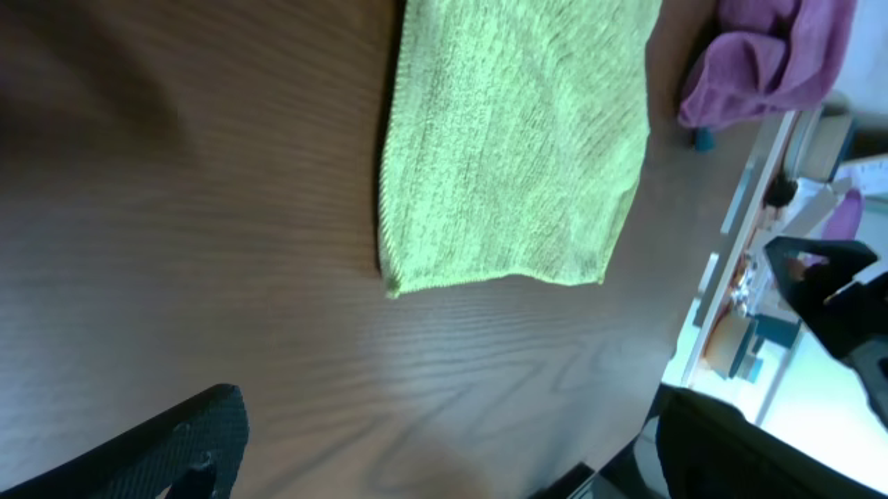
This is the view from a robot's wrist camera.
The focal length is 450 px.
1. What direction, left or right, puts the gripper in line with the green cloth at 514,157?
right
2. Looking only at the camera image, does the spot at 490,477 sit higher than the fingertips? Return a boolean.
False
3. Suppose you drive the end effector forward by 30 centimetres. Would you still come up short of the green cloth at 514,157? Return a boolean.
False
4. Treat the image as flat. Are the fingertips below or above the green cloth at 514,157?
Below
